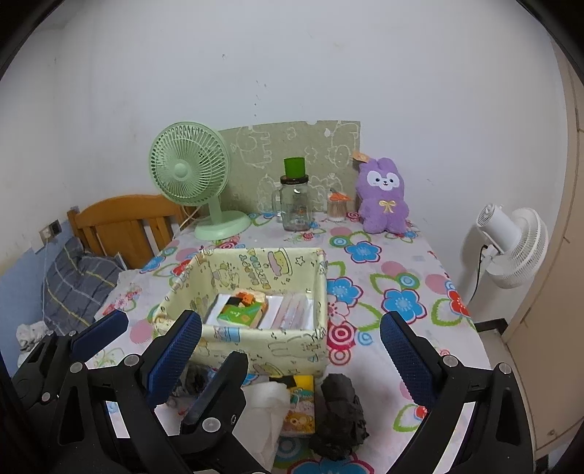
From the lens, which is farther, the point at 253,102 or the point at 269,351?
the point at 253,102

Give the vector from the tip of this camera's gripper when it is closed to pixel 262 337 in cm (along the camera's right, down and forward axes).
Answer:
(-2.8, 4.6, 7.0)

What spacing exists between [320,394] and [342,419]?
73mm

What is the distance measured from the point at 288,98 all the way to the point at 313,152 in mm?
182

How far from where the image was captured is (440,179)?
58.3cm

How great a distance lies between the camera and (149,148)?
25.58 inches

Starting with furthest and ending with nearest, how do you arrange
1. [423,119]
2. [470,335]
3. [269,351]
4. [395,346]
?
[423,119] > [470,335] > [269,351] > [395,346]

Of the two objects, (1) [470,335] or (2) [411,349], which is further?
(1) [470,335]

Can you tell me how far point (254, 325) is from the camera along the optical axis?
0.998 feet

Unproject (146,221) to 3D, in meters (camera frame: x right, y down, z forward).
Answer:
(-0.600, -0.120, 0.798)

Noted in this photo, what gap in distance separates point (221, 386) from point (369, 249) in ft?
1.523

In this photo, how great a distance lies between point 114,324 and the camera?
0.396 ft

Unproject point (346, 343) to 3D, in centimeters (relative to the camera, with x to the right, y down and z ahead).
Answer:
(7.9, 13.1, 28.7)

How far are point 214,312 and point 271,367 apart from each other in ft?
0.521

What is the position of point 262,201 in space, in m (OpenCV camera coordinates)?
(-0.090, -0.156, 0.717)

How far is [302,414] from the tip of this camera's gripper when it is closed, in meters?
0.144

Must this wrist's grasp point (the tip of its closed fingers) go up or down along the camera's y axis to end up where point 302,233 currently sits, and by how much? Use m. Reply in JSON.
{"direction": "up", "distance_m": 0.077}

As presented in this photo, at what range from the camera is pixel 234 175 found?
684 mm

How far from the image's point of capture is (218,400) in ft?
0.245

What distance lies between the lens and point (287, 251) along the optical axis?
0.327m

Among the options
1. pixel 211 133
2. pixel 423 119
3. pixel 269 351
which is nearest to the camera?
pixel 269 351

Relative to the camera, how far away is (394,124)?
530 millimetres

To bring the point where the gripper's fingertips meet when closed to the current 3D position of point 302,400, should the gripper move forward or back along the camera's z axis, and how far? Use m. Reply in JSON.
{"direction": "forward", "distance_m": 0.070}

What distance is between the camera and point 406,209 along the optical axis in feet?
1.757

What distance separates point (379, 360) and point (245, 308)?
206 mm

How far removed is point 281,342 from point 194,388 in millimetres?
135

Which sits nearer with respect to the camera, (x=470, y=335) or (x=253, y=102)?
(x=470, y=335)
